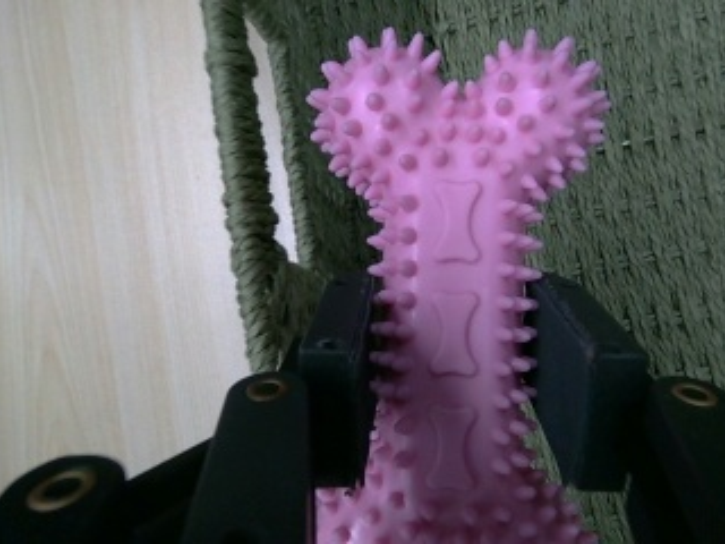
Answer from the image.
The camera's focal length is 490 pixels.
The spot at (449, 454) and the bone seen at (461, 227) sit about 34 millimetres from each other.
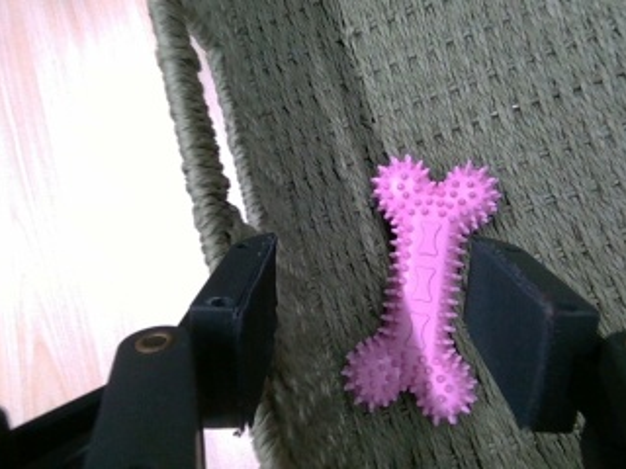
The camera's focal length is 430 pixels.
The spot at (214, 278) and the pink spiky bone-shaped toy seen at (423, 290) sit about 123 millimetres from each other.
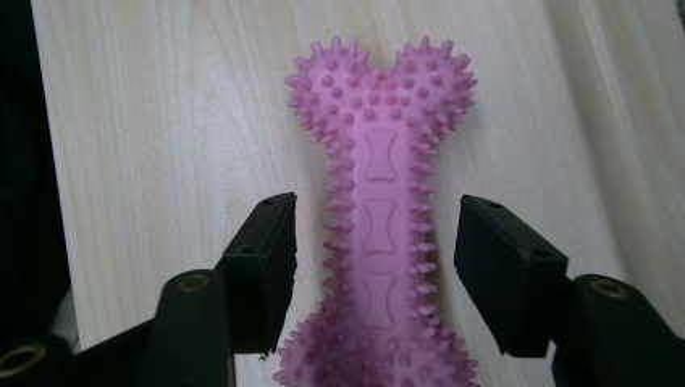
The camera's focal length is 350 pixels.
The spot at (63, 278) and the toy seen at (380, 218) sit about 211 millimetres from each other.
